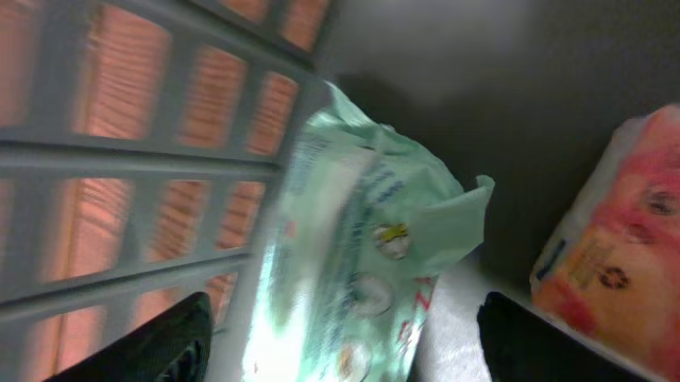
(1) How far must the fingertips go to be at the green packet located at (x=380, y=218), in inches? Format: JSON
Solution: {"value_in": 1.2}
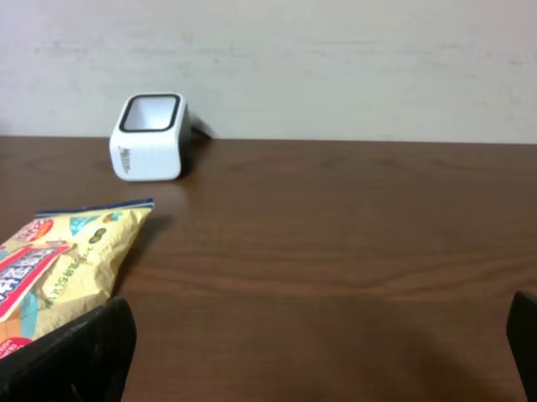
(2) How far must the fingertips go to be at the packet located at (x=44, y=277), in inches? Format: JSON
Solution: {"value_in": 11.6}
